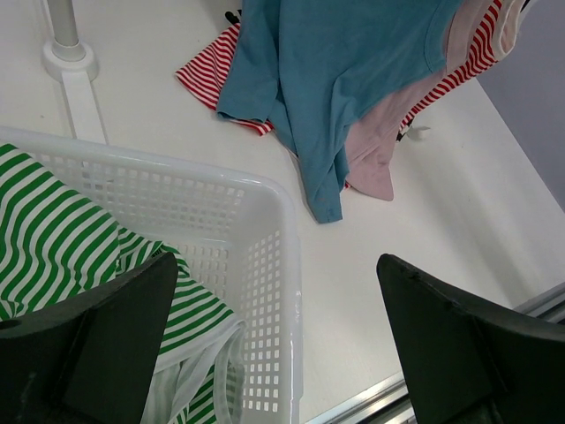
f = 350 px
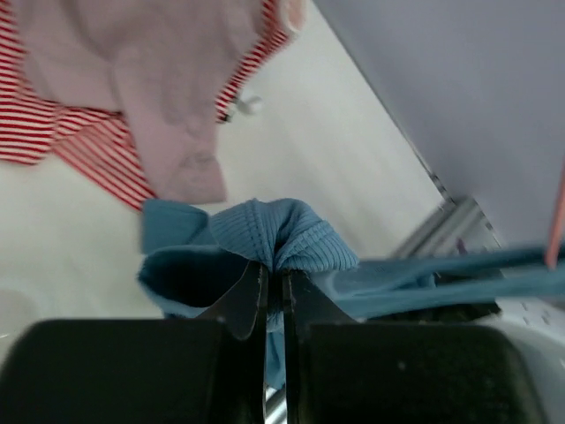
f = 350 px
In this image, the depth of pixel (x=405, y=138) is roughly 70.4 centimeters.
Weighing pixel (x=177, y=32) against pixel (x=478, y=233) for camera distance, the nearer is pixel (x=177, y=32).
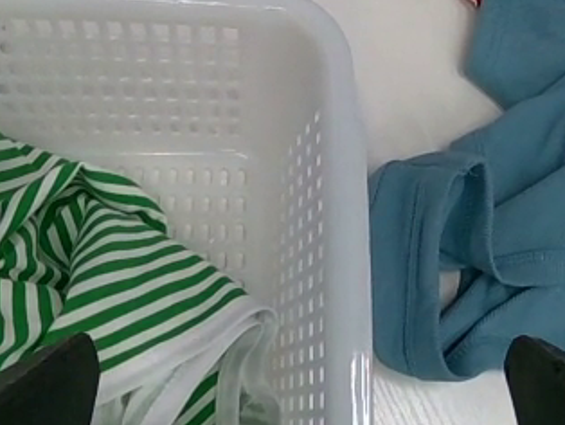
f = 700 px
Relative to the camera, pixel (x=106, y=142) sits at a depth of 39.5 centimeters.
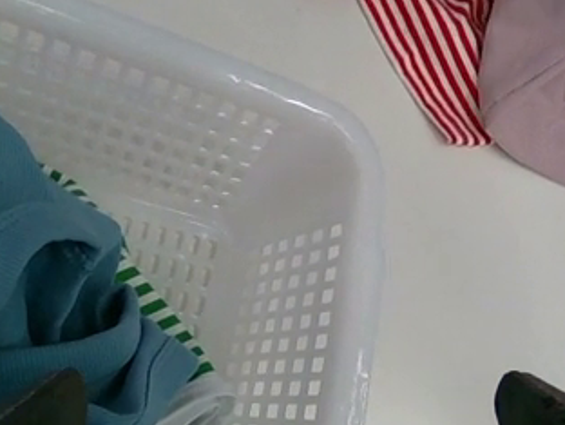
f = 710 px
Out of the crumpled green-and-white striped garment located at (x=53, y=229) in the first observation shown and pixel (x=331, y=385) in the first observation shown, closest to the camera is the crumpled green-and-white striped garment located at (x=53, y=229) in the first observation shown.
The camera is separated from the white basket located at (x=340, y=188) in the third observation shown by 29.3 centimeters.
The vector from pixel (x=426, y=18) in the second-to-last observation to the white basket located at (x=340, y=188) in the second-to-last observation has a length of 19.2 centimeters.
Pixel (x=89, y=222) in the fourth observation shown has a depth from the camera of 27.8 centimeters.
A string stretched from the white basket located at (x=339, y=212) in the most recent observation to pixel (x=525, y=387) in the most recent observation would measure 20.2 centimeters.
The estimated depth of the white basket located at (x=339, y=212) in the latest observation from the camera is 32.6 centimeters.
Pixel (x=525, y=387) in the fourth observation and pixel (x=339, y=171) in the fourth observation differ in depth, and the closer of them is pixel (x=525, y=387) in the fourth observation.
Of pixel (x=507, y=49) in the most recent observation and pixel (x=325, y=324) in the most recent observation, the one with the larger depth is pixel (x=507, y=49) in the most recent observation.
